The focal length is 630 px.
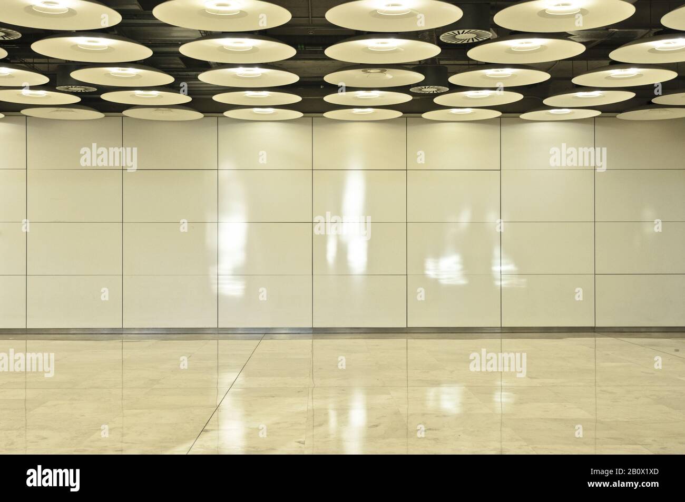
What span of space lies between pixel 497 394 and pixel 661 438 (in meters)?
2.83

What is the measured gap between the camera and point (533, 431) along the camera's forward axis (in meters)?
8.07

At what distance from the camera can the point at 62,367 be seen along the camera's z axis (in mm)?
12492

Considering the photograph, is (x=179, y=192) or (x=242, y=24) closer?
(x=242, y=24)

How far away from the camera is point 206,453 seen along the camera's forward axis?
23.3 feet

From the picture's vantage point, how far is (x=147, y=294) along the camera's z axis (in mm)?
17656

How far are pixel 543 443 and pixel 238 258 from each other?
11689 millimetres

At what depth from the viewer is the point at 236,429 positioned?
319 inches

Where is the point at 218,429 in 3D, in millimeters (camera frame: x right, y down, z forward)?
(-1599, 2295, 8109)

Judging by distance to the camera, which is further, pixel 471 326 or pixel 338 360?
pixel 471 326

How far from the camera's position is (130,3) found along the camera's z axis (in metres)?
10.2

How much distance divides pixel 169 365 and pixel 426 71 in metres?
8.04

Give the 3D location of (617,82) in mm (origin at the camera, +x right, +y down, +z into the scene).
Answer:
(5540, -3389, 12688)

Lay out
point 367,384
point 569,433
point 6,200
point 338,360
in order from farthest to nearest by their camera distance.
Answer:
point 6,200 → point 338,360 → point 367,384 → point 569,433

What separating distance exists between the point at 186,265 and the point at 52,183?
437 cm

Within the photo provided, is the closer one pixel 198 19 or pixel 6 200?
pixel 198 19

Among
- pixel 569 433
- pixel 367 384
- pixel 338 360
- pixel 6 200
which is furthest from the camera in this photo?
pixel 6 200

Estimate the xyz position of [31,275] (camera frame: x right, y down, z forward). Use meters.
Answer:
(-8.70, 0.68, 17.59)

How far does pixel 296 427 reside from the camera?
321 inches

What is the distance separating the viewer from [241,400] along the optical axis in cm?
968

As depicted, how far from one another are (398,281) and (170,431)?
10600 mm

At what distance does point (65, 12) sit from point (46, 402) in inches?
228

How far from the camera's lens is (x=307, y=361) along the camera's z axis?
43.3 feet
